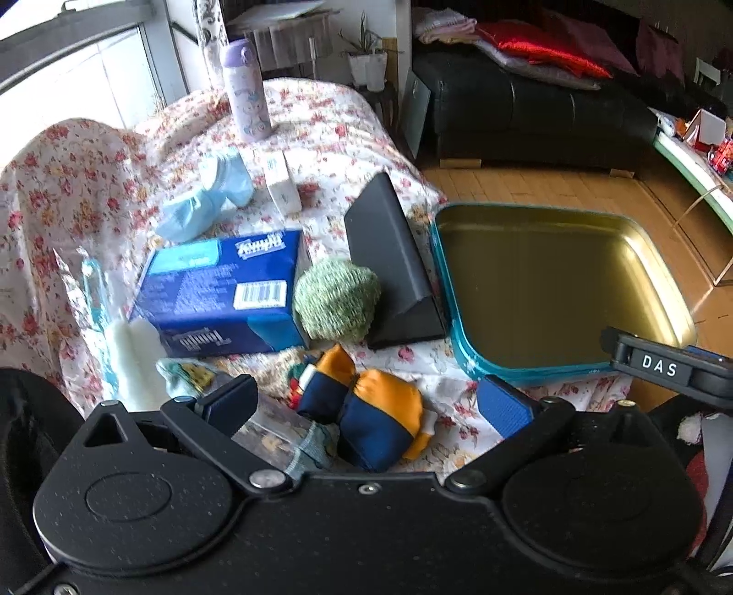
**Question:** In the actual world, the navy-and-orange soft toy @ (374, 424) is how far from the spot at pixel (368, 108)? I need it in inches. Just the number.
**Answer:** 24.7

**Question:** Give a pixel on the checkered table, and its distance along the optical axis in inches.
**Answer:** Not in this picture

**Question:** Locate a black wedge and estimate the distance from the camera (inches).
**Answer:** (394, 266), 10.3 inches

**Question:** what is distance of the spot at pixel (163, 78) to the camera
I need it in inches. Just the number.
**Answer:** 39.3

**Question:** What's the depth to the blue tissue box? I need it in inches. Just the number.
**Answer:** 9.6

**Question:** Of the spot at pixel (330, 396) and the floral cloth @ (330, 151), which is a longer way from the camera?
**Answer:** floral cloth @ (330, 151)

